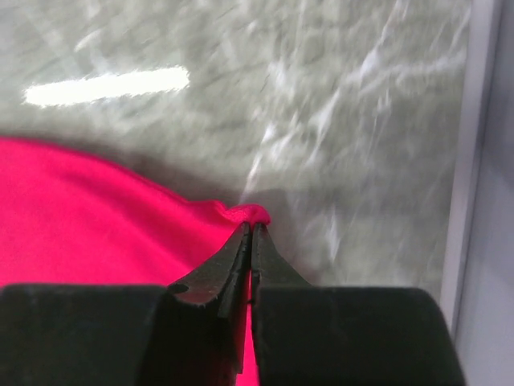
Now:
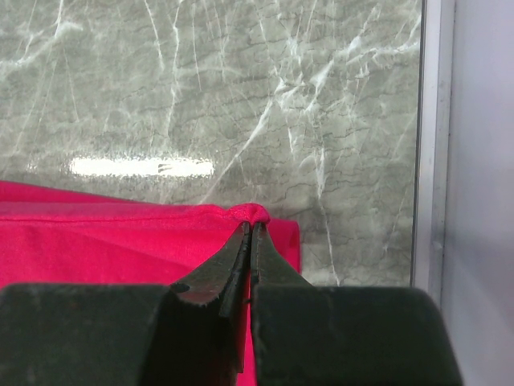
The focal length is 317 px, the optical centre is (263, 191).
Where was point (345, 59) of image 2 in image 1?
[357, 87]
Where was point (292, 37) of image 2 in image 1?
[276, 60]
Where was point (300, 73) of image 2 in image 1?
[294, 113]
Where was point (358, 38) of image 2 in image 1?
[375, 52]
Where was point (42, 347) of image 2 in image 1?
on the gripper
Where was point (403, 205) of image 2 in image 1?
[432, 259]
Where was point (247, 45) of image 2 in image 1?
[212, 78]
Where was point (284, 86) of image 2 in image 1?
[274, 133]
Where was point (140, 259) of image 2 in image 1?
hidden
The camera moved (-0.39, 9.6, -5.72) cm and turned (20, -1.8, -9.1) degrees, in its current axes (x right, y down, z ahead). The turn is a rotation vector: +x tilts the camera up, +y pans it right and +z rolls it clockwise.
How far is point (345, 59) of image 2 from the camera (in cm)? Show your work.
Same point in image 1: (357, 87)
Lens distortion: small
With the camera's turn undone = (357, 87) rotated by (-20, 1.8, 9.1) degrees = (370, 216)
Disparity in y = 216 - 59 = 157 px
Pixels from centre = 216 - 191 = 25 px
Depth = (focal length * move down - pixels from centre * move ahead) / disparity = (317 * 9.6 - 25 * (-5.72)) / 157 = (3043.2 - (-143)) / 157 = 3186.2 / 157 = 20.3 cm
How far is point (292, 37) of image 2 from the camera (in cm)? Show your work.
Same point in image 1: (276, 60)
Lens distortion: small
With the camera's turn undone = (276, 60) rotated by (-20, 1.8, 9.1) degrees = (295, 181)
Disparity in y = 181 - 37 = 144 px
Pixels from centre = 181 - 191 = -10 px
Depth = (focal length * move down - pixels from centre * move ahead) / disparity = (317 * 9.6 - (-10) * (-5.72)) / 144 = (3043.2 - 57.2) / 144 = 2986 / 144 = 20.7 cm
